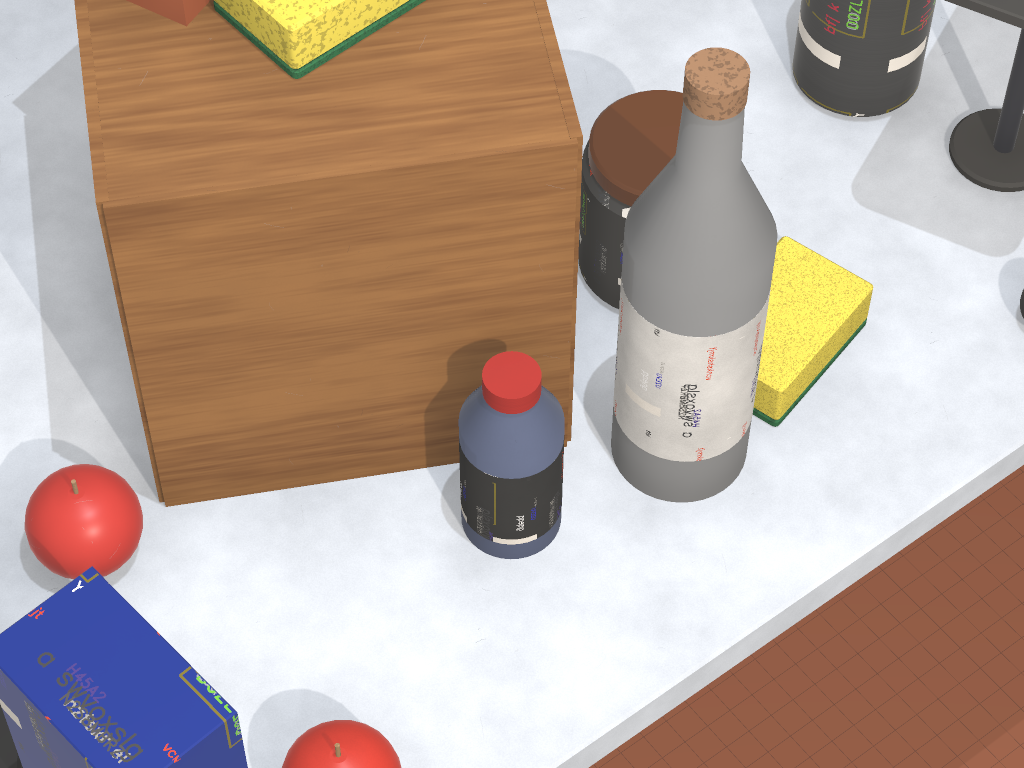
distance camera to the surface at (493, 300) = 1.2 meters
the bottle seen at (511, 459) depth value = 1.2 meters
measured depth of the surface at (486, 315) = 1.2 meters
